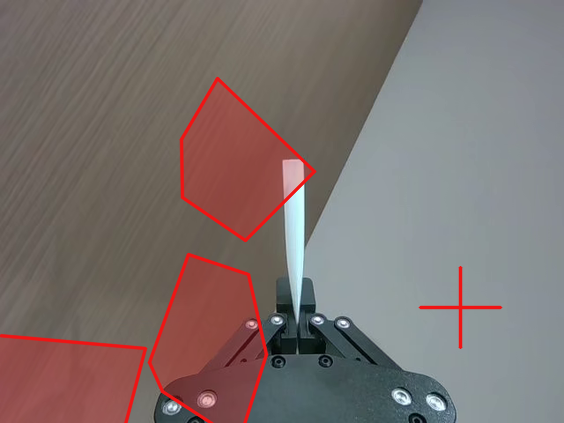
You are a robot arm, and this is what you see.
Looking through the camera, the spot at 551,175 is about 23.0 inches away.
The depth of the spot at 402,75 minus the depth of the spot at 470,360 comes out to 8.3 inches.
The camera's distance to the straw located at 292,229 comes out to 6.2 inches.
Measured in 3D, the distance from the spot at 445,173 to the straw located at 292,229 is 23.9 inches.
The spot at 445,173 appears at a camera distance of 26.4 inches.
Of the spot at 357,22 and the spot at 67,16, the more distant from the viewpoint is the spot at 357,22.
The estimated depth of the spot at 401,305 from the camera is 24.9 inches.
